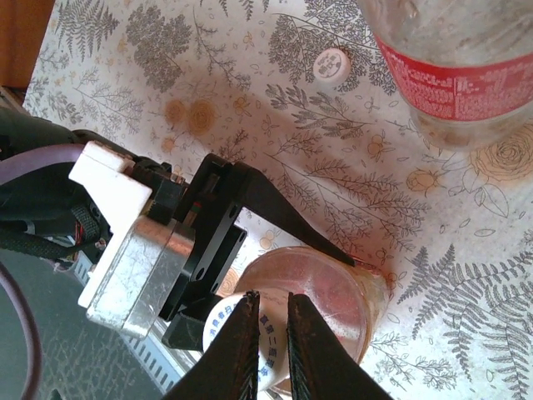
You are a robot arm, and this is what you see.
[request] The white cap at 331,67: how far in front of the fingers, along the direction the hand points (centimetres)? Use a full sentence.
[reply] The forward distance from the fingertips along the gripper's pointing direction to the white cap at 331,67 is 21.9 centimeters.
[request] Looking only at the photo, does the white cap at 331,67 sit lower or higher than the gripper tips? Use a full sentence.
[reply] In the photo, the white cap at 331,67 appears higher than the gripper tips.
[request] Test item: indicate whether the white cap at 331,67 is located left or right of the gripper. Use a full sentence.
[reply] To line up with the white cap at 331,67, the gripper must shift right.
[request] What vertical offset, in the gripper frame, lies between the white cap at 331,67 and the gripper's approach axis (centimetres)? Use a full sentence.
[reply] Measured in the wrist cam image, the white cap at 331,67's vertical distance from the end effector's aim line is 5.1 centimeters up.
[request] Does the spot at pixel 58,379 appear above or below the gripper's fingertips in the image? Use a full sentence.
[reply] The spot at pixel 58,379 appears below the gripper's fingertips in the image.
